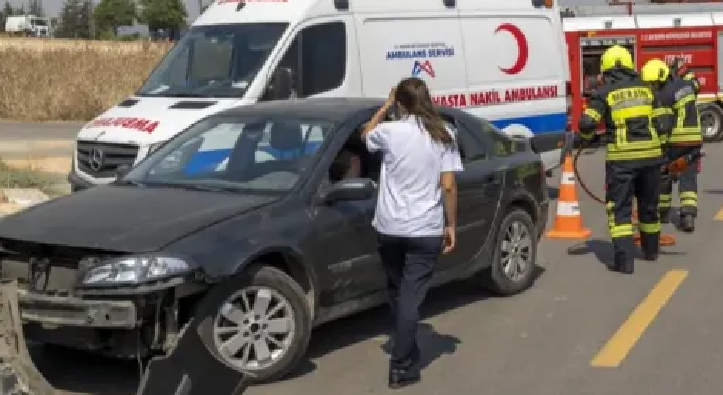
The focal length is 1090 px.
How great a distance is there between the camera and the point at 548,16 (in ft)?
44.7

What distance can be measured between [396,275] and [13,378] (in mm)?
2031

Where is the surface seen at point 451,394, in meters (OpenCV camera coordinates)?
(0.47, 1.03, 5.76)

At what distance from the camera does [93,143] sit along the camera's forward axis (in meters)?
9.87

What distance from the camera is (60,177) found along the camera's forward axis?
1519 centimetres

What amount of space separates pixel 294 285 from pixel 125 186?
1.46 metres

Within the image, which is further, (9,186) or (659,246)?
(9,186)

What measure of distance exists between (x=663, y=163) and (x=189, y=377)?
555cm

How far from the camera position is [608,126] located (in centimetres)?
884

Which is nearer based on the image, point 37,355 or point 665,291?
point 37,355

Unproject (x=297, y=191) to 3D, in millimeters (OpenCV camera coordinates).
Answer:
(-367, -36, 6299)

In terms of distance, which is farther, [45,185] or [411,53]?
[45,185]

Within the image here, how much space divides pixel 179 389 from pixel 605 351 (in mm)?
2978

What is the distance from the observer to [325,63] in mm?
10857

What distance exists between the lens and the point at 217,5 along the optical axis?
11.6 m

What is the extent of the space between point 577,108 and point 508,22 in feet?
27.1

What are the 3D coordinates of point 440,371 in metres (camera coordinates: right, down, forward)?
(0.45, 0.98, 6.19)

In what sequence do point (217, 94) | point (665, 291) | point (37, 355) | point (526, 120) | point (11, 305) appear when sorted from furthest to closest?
1. point (526, 120)
2. point (217, 94)
3. point (665, 291)
4. point (37, 355)
5. point (11, 305)

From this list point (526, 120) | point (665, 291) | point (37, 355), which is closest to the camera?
point (37, 355)

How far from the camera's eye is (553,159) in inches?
518

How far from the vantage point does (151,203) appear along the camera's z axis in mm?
6157

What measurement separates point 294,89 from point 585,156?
9.78 meters

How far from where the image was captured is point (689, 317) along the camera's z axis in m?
7.29
